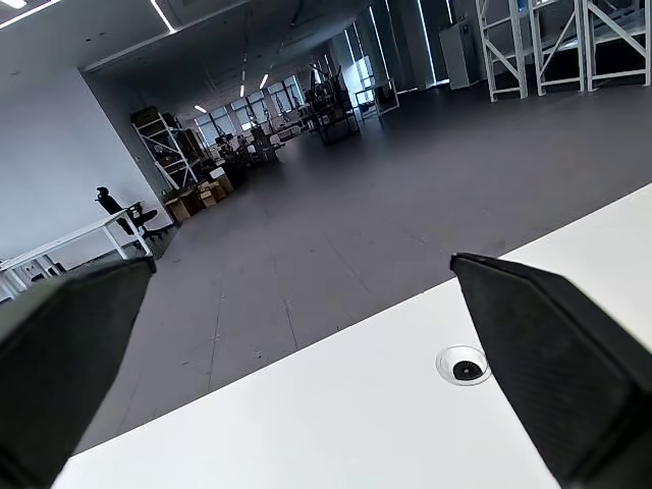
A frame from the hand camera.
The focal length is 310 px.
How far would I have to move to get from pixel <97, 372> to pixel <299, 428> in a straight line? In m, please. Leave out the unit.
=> 0.364
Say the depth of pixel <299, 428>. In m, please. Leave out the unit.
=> 0.388
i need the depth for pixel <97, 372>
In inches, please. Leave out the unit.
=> 2.9
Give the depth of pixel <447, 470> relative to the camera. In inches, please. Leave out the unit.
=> 11.7
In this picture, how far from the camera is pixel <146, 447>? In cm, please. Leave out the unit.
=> 43.9
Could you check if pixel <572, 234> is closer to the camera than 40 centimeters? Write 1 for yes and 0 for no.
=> 0
